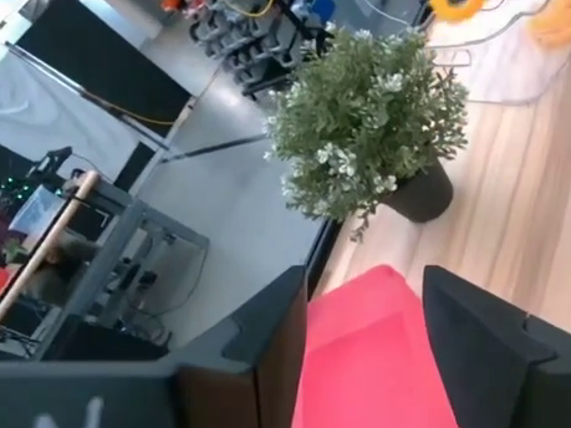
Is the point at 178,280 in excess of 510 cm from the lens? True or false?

False.

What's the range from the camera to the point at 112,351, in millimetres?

2264 mm.

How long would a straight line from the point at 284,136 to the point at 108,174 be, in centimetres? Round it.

472 cm.

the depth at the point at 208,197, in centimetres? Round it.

336 cm.

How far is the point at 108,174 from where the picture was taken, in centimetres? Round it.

467 cm.

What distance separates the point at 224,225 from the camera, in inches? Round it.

113 in.

